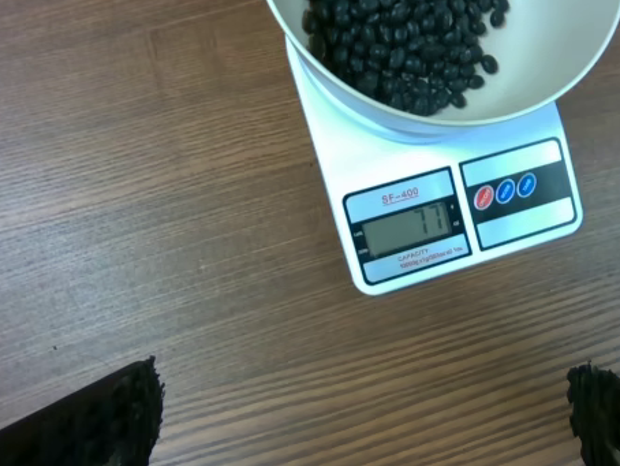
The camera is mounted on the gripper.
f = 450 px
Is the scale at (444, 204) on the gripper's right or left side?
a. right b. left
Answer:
a.
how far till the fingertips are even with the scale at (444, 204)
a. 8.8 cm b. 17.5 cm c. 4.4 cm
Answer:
b.
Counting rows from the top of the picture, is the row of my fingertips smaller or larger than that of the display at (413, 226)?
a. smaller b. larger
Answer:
b.
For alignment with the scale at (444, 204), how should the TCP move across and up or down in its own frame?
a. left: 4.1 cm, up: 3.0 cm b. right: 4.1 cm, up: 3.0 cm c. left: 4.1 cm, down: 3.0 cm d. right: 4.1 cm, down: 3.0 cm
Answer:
d.
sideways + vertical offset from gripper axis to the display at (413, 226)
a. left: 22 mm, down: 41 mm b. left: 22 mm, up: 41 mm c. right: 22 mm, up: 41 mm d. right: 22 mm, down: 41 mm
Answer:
d.
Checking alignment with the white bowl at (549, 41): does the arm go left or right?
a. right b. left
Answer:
a.
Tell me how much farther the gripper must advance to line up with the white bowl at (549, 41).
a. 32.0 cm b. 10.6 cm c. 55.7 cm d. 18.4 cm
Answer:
d.
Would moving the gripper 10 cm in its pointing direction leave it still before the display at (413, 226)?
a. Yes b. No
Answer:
a.
